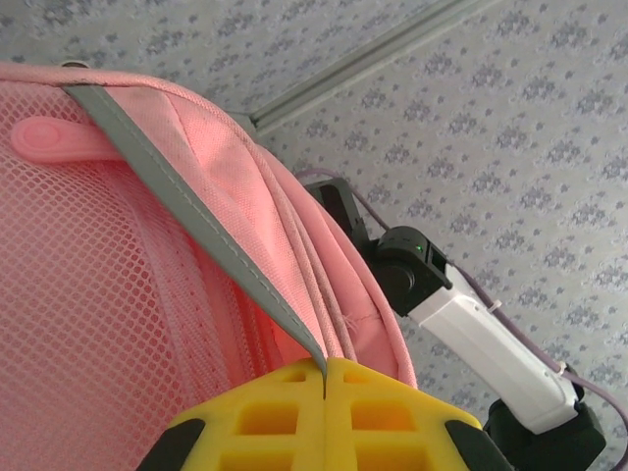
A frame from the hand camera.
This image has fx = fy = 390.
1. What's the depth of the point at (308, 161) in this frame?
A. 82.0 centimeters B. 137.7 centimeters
A.
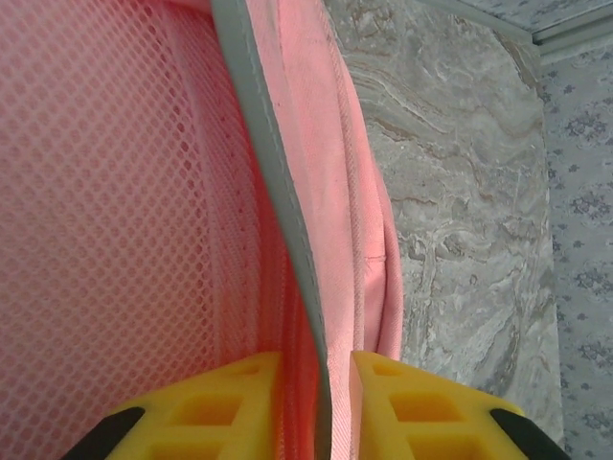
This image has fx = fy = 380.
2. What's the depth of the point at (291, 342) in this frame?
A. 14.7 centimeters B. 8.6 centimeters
B.
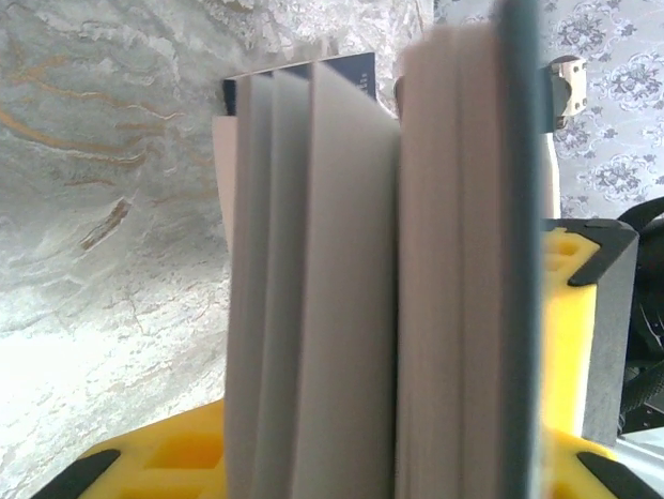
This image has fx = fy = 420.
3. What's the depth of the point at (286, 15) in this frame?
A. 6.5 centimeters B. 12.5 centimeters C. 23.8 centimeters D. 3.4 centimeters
C.
